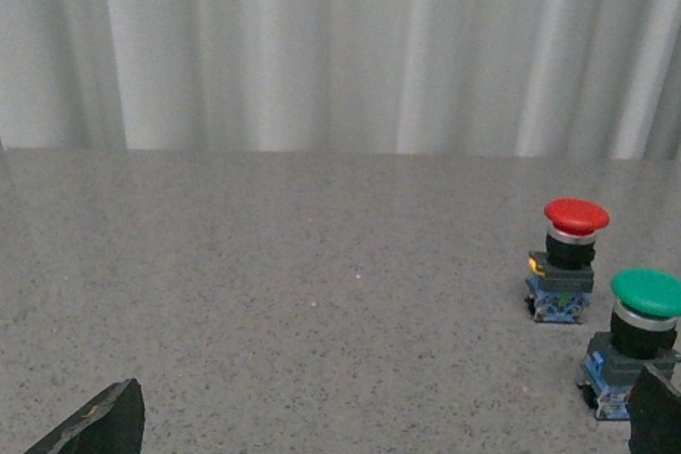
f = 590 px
the green button at [636, 341] L-R distance from jaws: Right: 145mm
L/R of the red button at [569, 260] w.r.t. gripper: Right
fingers to the green button at [636, 341] forward along the gripper's pointing direction: 153mm
